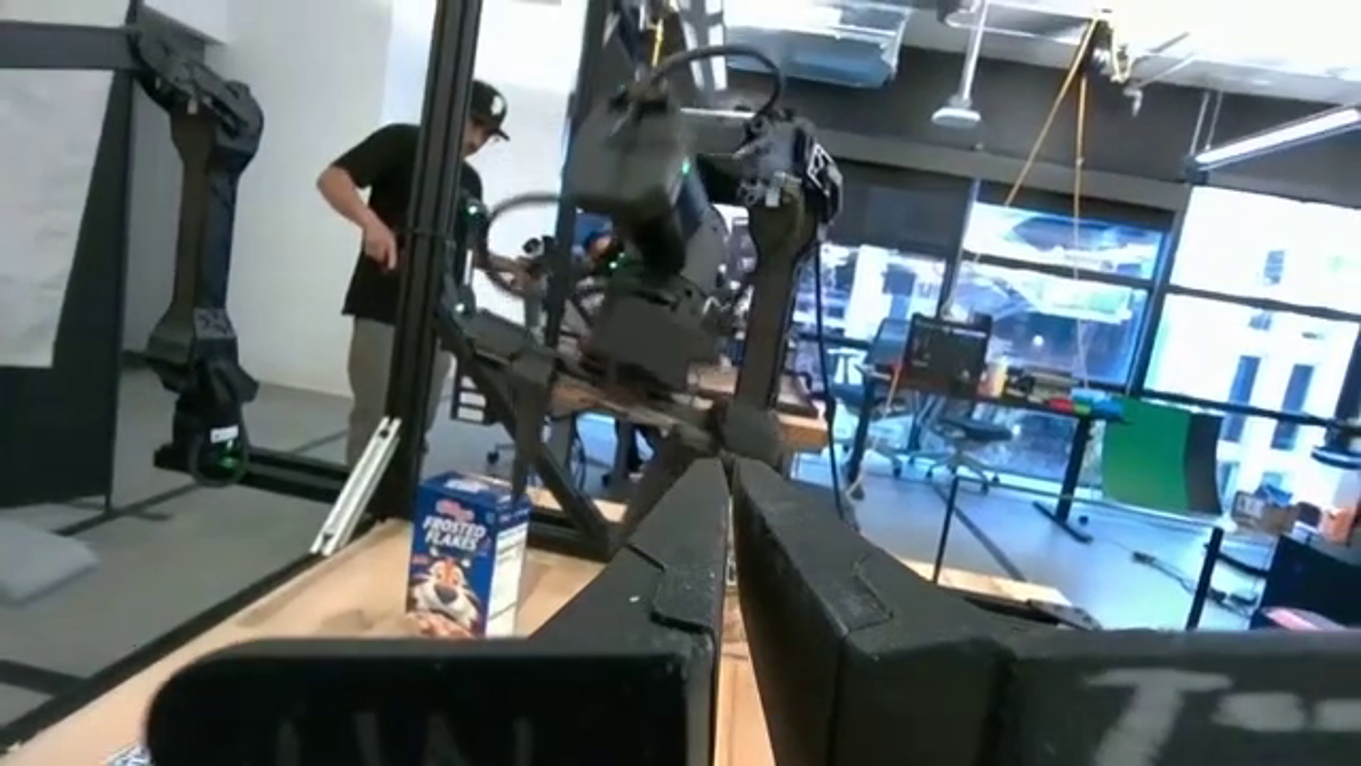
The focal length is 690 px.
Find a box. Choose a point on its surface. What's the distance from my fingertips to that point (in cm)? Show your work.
Where the fingertips would meet: pixel (744, 494), depth: about 10.9 cm
Box: pixel (471, 533), depth: about 49.3 cm
Ahead = object depth - fingertip depth = 49.3 - 10.9 = 38.4 cm
Right of the fingertips: about -15.8 cm
Down from the fingertips: about 9.4 cm
Total distance = sqrt(ahead^2 + right^2 + down^2) = sqrt(38.4^2 + (-15.8)^2 + 9.4^2) = 42.6 cm
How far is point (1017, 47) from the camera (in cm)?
380.6
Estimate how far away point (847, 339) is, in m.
4.16
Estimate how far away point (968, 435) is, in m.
4.05
